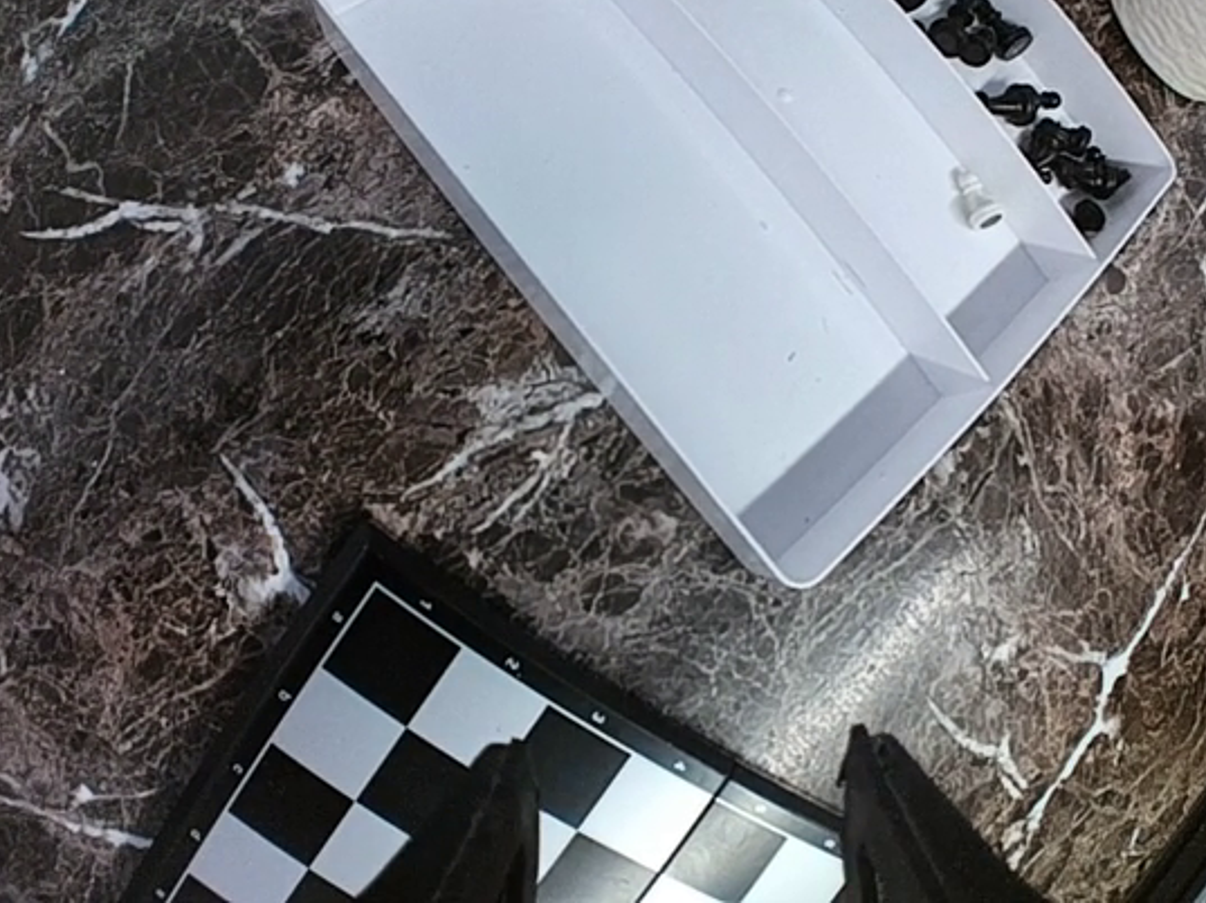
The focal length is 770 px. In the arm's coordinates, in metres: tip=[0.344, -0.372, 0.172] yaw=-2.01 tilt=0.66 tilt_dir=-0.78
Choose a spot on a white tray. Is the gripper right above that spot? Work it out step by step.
White tray: at (699, 144)
Spot straight below the gripper: (568, 627)
Gap right in the picture ≈ 0.046 m
Gap up in the picture ≈ 0.170 m
Picture right, in the arm's axes = (cos(yaw), sin(yaw)) = (cos(-2.01), sin(-2.01)) = (-0.425, -0.905)
Picture up, in the arm's axes = (-sin(yaw), cos(yaw)) = (0.905, -0.425)
Move = gap right × picture right + gap up × picture up = 0.046 × (-0.425, -0.905) + 0.170 × (0.905, -0.425) = (0.134, -0.114) m
Target = tip + move = (0.344, -0.372) + (0.134, -0.114) = (0.478, -0.486) m
Distance to move = √(0.134² + (-0.114)²) = 0.176 m
Lined up (within 0.02 m)? 0.176 ≥ 0.02, so no
